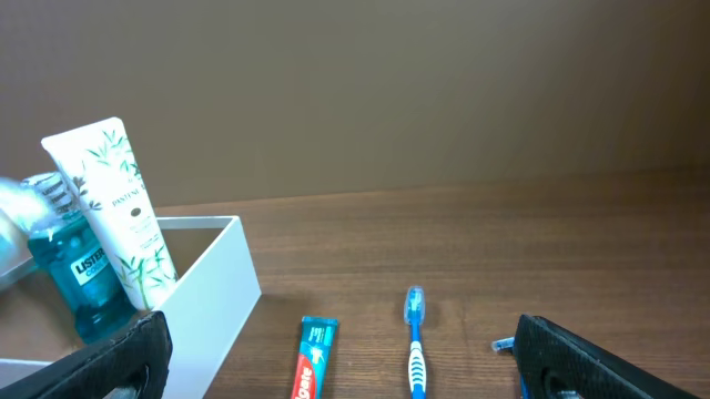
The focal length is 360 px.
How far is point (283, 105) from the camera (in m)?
0.57
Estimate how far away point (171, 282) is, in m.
0.38
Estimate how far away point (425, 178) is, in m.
0.61
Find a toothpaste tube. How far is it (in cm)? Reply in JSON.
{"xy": [318, 327], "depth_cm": 33.6}
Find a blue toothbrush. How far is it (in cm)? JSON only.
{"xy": [415, 294], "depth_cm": 34.4}
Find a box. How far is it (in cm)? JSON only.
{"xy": [208, 306], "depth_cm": 30.3}
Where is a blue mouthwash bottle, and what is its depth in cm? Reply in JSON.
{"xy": [64, 248], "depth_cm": 31.6}
